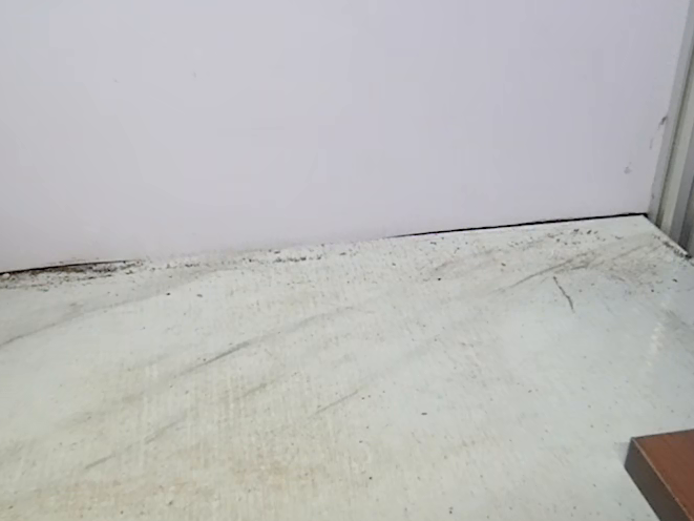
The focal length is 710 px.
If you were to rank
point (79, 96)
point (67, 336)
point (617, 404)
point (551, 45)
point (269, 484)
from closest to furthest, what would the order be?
point (269, 484), point (617, 404), point (67, 336), point (79, 96), point (551, 45)

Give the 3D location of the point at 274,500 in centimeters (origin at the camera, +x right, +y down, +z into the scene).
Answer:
(-3.0, 9.4, 28.6)

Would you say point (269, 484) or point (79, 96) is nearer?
point (269, 484)

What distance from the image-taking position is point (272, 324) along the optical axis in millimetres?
404

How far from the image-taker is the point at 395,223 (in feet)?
1.62

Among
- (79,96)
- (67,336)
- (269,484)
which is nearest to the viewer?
(269,484)

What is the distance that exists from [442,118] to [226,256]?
0.16 metres

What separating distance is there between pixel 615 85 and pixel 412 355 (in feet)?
0.79

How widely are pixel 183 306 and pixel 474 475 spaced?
0.20 meters

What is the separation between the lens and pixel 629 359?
1.213 ft

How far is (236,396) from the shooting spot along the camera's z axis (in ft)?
1.14

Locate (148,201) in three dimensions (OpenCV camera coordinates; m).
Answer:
(-0.123, -0.032, 0.456)

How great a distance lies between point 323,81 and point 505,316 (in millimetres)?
172

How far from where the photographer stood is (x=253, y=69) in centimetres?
43.7

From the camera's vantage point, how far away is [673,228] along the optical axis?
50.5 centimetres

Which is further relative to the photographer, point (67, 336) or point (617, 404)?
point (67, 336)

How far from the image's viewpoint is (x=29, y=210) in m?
0.45

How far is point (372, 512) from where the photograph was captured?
28.0cm

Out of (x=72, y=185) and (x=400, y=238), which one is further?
(x=400, y=238)

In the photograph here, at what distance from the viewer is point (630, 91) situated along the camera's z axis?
0.49 meters

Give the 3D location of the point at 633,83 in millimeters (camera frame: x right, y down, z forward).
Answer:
(194, -108, 488)

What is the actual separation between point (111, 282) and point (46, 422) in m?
0.13

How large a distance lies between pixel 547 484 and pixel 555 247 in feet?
0.73
